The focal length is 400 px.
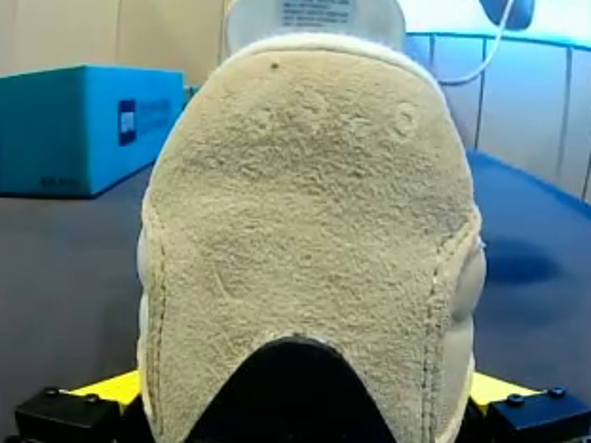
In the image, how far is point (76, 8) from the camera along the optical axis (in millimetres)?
2090

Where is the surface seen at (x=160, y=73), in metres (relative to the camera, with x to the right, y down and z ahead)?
(-0.207, -0.225, 0.561)

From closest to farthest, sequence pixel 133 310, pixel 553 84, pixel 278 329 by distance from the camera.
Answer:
pixel 278 329 → pixel 133 310 → pixel 553 84

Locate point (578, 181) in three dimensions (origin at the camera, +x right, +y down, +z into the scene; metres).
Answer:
(1.709, -0.238, 1.988)

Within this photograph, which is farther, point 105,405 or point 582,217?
point 582,217

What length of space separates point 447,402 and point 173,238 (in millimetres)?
60

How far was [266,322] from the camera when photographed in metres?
0.062

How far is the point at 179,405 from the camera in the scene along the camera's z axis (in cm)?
6.5

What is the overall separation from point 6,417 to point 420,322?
156 millimetres

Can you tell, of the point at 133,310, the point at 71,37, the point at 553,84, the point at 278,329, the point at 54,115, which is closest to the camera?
the point at 278,329

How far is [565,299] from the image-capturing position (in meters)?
0.221

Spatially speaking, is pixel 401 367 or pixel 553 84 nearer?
pixel 401 367

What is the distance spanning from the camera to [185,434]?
0.212ft

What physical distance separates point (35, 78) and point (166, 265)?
402 mm

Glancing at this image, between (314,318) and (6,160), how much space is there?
1.520ft

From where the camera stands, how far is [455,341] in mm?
69

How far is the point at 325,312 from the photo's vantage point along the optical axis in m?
0.062

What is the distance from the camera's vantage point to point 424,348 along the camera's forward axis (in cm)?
6.4

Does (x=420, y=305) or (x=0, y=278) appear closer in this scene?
(x=420, y=305)

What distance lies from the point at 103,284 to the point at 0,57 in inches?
97.43

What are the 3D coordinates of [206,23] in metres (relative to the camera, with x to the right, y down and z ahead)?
(-0.560, -1.218, 2.233)

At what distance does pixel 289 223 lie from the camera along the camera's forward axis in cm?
6.2
